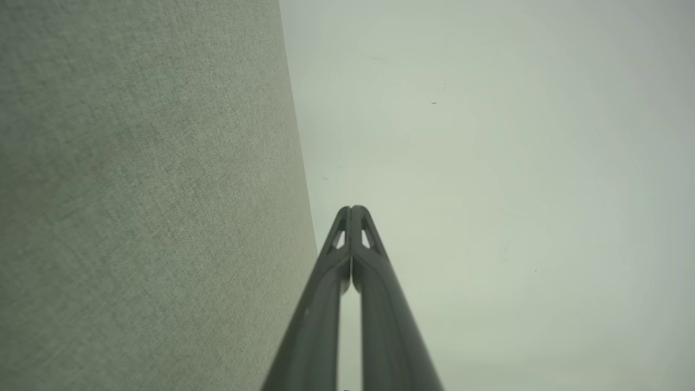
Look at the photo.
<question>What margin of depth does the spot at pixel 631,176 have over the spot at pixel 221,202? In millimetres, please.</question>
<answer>247 millimetres</answer>
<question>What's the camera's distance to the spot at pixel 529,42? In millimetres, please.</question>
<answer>412 millimetres</answer>
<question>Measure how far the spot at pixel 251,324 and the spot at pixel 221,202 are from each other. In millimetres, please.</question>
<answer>141 millimetres</answer>
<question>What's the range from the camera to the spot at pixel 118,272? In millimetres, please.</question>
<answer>136 millimetres</answer>
